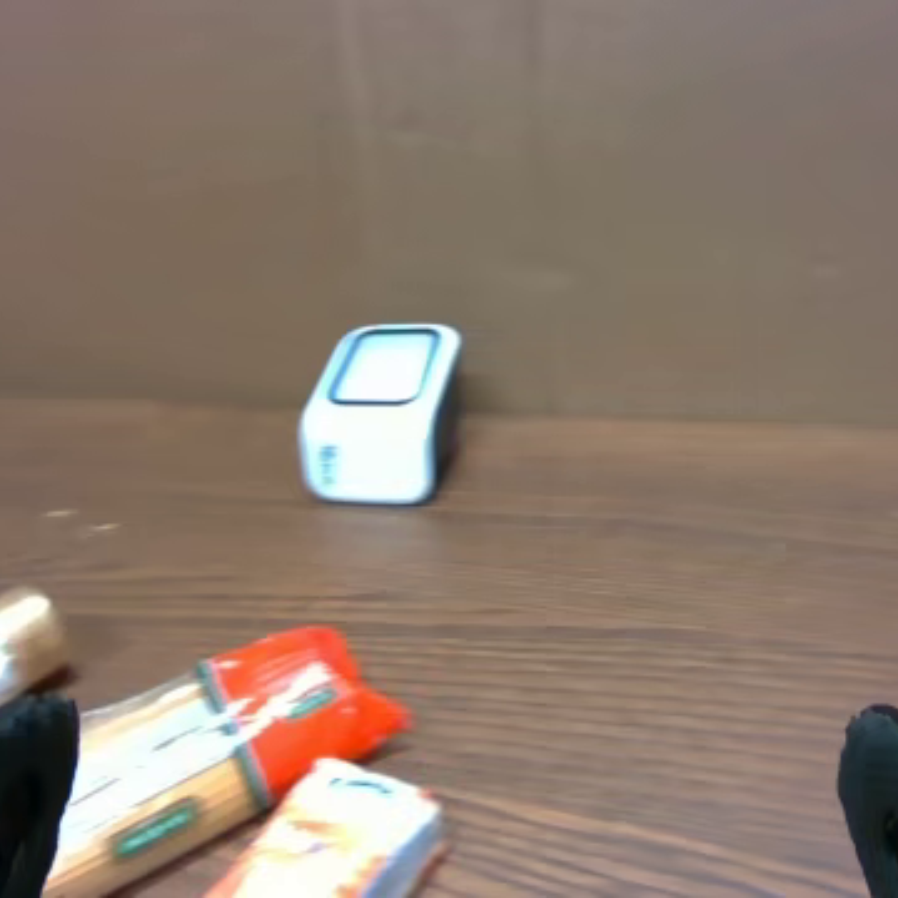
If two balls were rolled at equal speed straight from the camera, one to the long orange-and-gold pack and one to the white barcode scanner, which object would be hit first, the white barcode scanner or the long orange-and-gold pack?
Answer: the long orange-and-gold pack
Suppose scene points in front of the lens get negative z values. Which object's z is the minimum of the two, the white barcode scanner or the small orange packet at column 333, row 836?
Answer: the white barcode scanner
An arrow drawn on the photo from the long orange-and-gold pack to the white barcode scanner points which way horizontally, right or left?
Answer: right
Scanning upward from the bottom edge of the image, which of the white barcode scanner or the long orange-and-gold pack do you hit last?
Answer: the white barcode scanner
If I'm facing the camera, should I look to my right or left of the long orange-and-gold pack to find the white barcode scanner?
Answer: left
